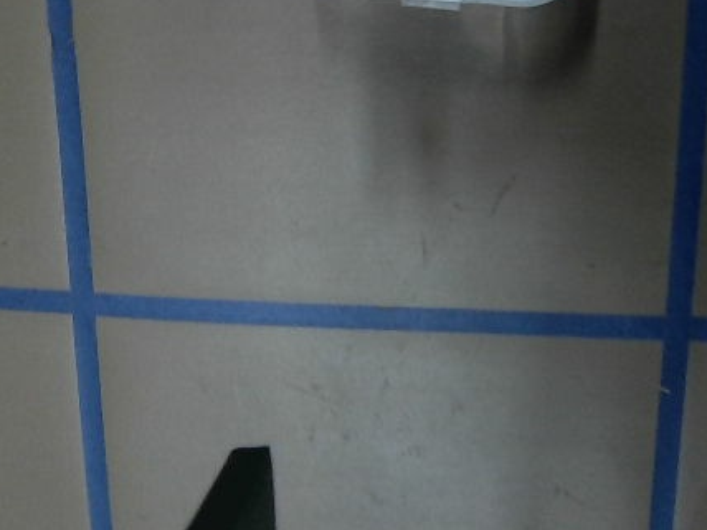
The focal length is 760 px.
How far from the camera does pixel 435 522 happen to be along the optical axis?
1.092 feet

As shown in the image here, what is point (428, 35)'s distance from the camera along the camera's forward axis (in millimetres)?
280

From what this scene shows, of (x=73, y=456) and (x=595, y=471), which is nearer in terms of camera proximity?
(x=595, y=471)

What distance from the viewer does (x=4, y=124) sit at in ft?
1.043

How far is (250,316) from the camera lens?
32.2 cm

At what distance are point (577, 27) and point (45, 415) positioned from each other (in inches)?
10.83

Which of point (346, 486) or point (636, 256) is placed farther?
point (346, 486)

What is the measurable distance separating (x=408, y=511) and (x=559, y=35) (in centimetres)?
20.6

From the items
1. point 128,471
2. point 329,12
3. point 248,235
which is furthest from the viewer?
point 128,471

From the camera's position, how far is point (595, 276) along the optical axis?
0.962ft

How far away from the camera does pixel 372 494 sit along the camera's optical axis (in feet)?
1.096

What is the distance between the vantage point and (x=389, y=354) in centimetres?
31.6

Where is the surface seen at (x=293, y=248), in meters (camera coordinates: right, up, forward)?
(-0.024, 0.007, 0.311)

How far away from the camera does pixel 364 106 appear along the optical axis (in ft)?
0.956

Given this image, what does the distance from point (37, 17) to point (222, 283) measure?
0.125 metres

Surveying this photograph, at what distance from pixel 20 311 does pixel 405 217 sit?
6.64 inches

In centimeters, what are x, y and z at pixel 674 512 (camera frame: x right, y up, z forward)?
(13.3, -10.3, 31.3)

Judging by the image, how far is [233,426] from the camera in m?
0.337

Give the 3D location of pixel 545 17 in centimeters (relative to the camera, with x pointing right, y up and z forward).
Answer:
(7.1, 9.1, 27.2)

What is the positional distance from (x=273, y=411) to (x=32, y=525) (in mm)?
128

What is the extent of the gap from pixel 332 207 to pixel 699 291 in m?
0.148

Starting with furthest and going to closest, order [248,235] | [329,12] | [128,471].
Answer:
[128,471]
[248,235]
[329,12]

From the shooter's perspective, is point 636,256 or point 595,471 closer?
point 636,256
